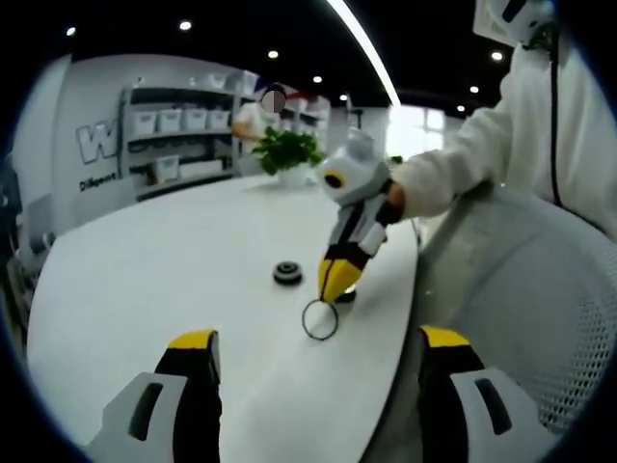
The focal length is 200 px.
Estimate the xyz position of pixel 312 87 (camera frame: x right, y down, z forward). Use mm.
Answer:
(-29, -3585, 3940)

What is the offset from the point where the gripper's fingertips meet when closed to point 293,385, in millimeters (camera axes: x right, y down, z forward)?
(-22, 71, 30)

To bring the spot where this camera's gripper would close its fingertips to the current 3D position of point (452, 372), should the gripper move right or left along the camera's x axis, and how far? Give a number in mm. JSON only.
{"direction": "right", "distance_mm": 53}

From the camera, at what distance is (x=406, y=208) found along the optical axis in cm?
24.5

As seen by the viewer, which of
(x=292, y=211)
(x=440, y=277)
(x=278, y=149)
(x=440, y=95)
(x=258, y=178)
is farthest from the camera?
(x=440, y=95)

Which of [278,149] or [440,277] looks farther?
[278,149]

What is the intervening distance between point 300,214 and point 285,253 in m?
0.24

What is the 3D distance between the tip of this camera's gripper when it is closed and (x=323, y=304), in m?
0.14

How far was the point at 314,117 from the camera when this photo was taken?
3.84 m

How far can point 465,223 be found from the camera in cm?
28.4

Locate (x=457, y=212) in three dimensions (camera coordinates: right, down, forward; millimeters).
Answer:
(275, -47, 321)

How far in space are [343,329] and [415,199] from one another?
186mm

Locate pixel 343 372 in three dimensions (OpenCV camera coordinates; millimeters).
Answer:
(28, 126, 159)

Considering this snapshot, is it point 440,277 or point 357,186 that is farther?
point 440,277

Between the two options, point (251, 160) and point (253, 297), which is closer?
point (253, 297)

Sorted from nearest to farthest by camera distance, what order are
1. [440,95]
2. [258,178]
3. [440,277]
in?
[440,277] → [258,178] → [440,95]

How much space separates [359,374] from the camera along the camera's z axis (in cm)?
15.7

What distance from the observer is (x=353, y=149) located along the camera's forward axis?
21.2 cm

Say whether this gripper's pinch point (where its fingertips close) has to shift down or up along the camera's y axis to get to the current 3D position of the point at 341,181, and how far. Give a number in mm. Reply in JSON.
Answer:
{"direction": "up", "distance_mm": 122}

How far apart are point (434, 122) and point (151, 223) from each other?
565.9 centimetres

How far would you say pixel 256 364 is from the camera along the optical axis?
0.16m

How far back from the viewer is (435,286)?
27.6 centimetres

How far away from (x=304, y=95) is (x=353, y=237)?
4471mm

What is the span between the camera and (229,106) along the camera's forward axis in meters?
2.34

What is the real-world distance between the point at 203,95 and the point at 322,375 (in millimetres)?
2810

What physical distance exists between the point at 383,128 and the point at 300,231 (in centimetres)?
527.6

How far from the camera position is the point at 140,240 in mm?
383
